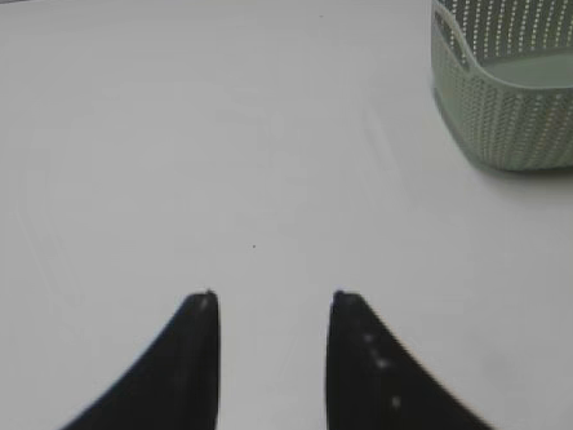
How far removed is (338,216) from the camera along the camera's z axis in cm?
43.1

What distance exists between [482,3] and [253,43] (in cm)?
19.7

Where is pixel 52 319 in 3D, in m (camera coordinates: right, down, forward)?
(-0.140, 0.062, 0.380)

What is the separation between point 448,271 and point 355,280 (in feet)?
0.19

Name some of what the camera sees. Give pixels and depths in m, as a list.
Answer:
- basket (541, 128): 0.404 m

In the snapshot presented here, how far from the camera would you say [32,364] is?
1.183 ft

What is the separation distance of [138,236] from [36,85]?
8.05 inches

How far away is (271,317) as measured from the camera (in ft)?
1.24

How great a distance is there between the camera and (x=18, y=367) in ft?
1.18

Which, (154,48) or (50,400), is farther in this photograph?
(154,48)

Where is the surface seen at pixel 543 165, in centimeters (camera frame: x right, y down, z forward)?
(17.4, -3.4, 44.1)

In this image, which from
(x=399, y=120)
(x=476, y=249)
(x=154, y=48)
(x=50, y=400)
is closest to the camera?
(x=50, y=400)

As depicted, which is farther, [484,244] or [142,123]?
[142,123]

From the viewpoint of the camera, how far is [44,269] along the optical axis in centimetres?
40.4

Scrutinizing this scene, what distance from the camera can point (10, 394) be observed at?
0.35 m

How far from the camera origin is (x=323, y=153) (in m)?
0.47

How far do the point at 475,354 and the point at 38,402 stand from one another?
0.24 m

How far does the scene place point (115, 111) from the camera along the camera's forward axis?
508mm
